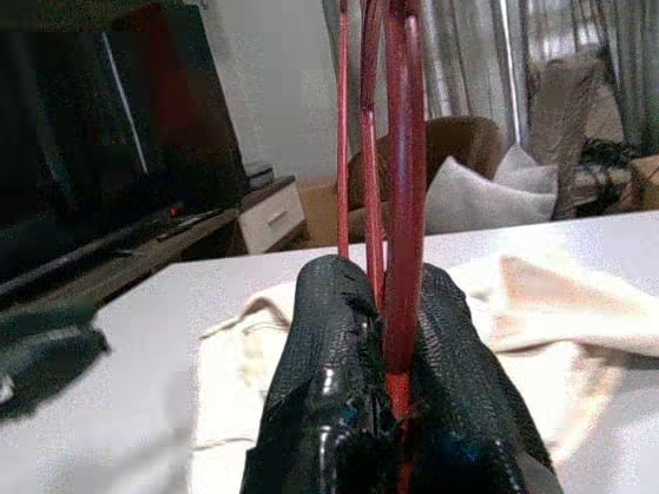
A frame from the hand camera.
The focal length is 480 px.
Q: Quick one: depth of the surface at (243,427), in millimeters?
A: Somewhere near 354 mm.
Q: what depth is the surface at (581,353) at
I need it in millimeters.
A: It's 329 mm away.
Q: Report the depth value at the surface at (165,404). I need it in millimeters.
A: Approximately 450 mm.
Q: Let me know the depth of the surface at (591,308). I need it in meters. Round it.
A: Approximately 0.35 m.
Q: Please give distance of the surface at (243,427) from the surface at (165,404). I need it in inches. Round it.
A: 5 in or so.
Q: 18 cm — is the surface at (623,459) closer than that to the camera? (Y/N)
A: N
